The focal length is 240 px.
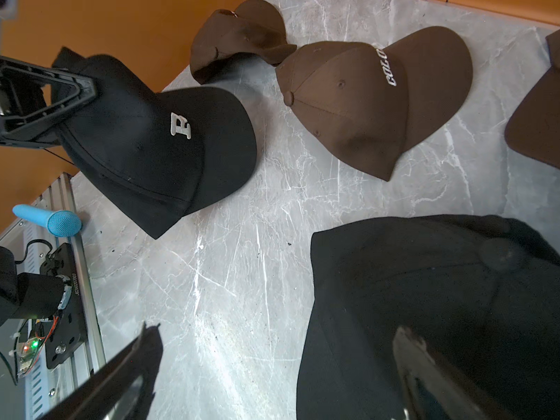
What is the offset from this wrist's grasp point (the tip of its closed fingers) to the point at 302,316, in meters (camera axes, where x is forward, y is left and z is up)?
(0.170, -0.026, -0.063)

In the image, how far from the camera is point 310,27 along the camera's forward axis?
0.446 m

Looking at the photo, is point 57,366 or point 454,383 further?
point 57,366

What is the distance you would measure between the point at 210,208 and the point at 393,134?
271 millimetres

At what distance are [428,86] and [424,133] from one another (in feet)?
0.173

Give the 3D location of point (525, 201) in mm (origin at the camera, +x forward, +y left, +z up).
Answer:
(235, -242, 8)

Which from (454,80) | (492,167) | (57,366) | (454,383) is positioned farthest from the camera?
(57,366)

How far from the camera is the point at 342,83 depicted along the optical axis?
0.829 feet

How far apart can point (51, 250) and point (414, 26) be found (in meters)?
0.744

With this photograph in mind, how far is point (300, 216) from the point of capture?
1.021 ft

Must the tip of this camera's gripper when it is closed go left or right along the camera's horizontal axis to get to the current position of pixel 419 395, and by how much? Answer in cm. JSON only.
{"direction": "right", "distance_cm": 4.9}

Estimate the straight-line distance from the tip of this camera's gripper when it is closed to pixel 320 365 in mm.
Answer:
158

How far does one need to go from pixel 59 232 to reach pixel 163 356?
32.0cm

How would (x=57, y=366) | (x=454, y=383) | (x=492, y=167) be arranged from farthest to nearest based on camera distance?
1. (x=57, y=366)
2. (x=492, y=167)
3. (x=454, y=383)

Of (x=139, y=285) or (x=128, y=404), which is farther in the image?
(x=139, y=285)

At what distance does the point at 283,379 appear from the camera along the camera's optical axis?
251mm

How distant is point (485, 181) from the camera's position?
0.253m

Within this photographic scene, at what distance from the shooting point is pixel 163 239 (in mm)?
378

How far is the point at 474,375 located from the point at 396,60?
30.9 cm

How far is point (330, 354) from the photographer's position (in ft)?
0.708

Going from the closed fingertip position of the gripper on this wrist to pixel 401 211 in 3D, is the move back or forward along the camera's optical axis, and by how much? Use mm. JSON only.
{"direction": "forward", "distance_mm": 175}

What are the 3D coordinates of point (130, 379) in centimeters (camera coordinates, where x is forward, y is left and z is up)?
(7.6, 4.8, -5.1)

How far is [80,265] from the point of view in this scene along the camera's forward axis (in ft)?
1.403

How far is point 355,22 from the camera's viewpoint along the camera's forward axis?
408 millimetres

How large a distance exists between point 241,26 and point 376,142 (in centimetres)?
28.0

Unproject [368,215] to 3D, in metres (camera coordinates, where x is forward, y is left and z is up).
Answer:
(0.282, -0.104, -0.005)

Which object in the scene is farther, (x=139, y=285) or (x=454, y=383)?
(x=139, y=285)
